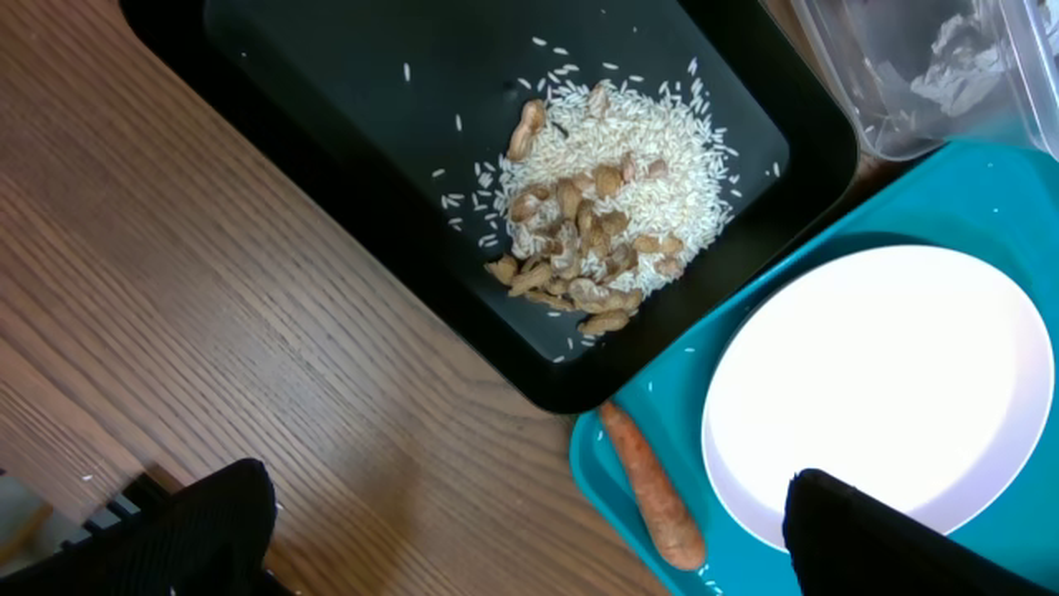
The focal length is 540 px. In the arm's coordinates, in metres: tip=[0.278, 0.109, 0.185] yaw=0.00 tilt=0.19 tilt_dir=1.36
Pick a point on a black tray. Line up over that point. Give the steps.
Black tray: pixel (292, 65)
Going straight down, the gripper lands at: (515, 272)
Gap right in the image ≈ -0.104 m
Gap up in the image ≈ 0.096 m
Image right, in the arm's axes = (cos(yaw), sin(yaw)) = (cos(0.00), sin(0.00)) = (1.000, 0.000)
Image up, in the arm's axes = (-sin(yaw), cos(yaw)) = (0.000, 1.000)
Move = gap right × image right + gap up × image up = -0.104 × (1.000, 0.000) + 0.096 × (0.000, 1.000) = (-0.104, 0.096) m
Target = tip + move = (0.278, 0.109) + (-0.104, 0.096) = (0.174, 0.205) m
Distance to move = √((-0.104)² + 0.096²) = 0.142 m
Lined up to begin with (within 0.02 m)? 0.142 ≥ 0.02, so no
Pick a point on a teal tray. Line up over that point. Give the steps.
Teal tray: pixel (972, 204)
Going straight down, the gripper lands at: (515, 272)
Gap right in the image ≈ 0.234 m
Gap up in the image ≈ 0.035 m
Image right, in the arm's axes = (cos(yaw), sin(yaw)) = (cos(0.00), sin(0.00)) = (1.000, 0.000)
Image up, in the arm's axes = (-sin(yaw), cos(yaw)) = (0.000, 1.000)
Move = gap right × image right + gap up × image up = 0.234 × (1.000, 0.000) + 0.035 × (0.000, 1.000) = (0.234, 0.035) m
Target = tip + move = (0.278, 0.109) + (0.234, 0.035) = (0.512, 0.144) m
Distance to move = √(0.234² + 0.035²) = 0.237 m
Lined up to begin with (within 0.02 m)? 0.237 ≥ 0.02, so no
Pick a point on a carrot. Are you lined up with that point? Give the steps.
Carrot: pixel (670, 522)
Going straight down, the gripper lands at: (515, 272)
Gap right in the image ≈ 0.085 m
Gap up in the image ≈ -0.136 m
Image right, in the arm's axes = (cos(yaw), sin(yaw)) = (cos(0.00), sin(0.00)) = (1.000, 0.000)
Image up, in the arm's axes = (-sin(yaw), cos(yaw)) = (0.000, 1.000)
Move = gap right × image right + gap up × image up = 0.085 × (1.000, 0.000) + (-0.136) × (0.000, 1.000) = (0.085, -0.136) m
Target = tip + move = (0.278, 0.109) + (0.085, -0.136) = (0.363, -0.027) m
Distance to move = √(0.085² + (-0.136)²) = 0.160 m
Lined up (within 0.02 m)? 0.160 ≥ 0.02, so no
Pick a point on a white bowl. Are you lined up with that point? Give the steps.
White bowl: pixel (884, 381)
Going straight down, the gripper lands at: (515, 272)
Gap right in the image ≈ 0.206 m
Gap up in the image ≈ -0.063 m
Image right, in the arm's axes = (cos(yaw), sin(yaw)) = (cos(0.00), sin(0.00)) = (1.000, 0.000)
Image up, in the arm's axes = (-sin(yaw), cos(yaw)) = (0.000, 1.000)
Move = gap right × image right + gap up × image up = 0.206 × (1.000, 0.000) + (-0.063) × (0.000, 1.000) = (0.206, -0.063) m
Target = tip + move = (0.278, 0.109) + (0.206, -0.063) = (0.484, 0.046) m
Distance to move = √(0.206² + (-0.063)²) = 0.215 m
Lined up (within 0.02 m)? 0.215 ≥ 0.02, so no
